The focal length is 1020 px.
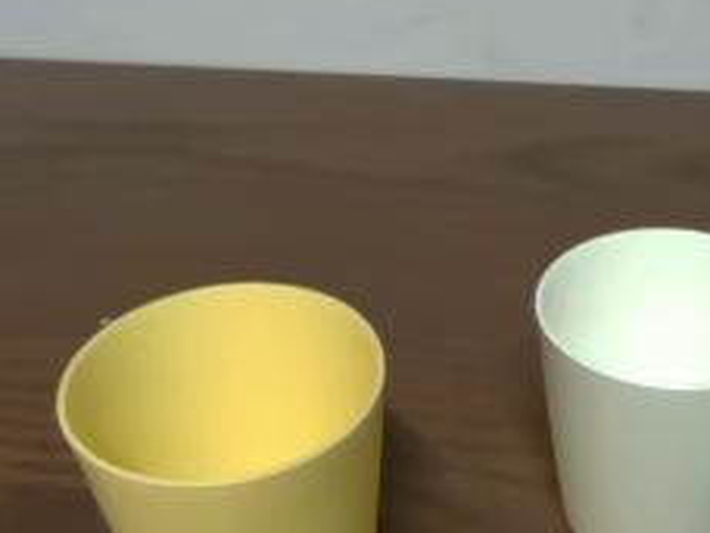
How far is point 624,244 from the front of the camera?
0.960 ft

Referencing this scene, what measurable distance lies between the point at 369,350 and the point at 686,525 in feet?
0.339

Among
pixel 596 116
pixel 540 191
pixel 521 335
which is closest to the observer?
pixel 521 335

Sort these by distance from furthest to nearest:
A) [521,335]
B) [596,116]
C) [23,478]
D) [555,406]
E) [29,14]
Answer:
1. [29,14]
2. [596,116]
3. [521,335]
4. [23,478]
5. [555,406]

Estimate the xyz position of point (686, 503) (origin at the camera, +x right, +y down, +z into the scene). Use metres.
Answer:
(0.091, 0.066, 0.267)

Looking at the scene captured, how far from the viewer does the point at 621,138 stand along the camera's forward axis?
53.2cm

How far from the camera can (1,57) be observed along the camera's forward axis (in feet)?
2.194

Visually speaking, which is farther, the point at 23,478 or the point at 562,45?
the point at 562,45

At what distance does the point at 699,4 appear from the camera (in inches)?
21.32

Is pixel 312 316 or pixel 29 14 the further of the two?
pixel 29 14

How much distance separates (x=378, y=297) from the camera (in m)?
0.429

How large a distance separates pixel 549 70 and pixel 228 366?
1.158 ft

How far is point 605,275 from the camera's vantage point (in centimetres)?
29.3

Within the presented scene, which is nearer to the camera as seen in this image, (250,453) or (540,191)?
(250,453)

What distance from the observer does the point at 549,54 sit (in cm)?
58.1

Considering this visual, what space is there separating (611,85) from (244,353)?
0.361 meters

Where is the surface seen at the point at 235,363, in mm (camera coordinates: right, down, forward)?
(-31, 27, 298)

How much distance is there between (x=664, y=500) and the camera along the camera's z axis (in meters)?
0.266

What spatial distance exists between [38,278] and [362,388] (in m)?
0.233

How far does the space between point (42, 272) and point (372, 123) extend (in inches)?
7.39

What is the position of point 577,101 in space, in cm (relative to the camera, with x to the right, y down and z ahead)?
(12.8, -9.5, 57.2)

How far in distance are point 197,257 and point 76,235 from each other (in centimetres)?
5.9

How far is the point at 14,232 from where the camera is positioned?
49.5 cm
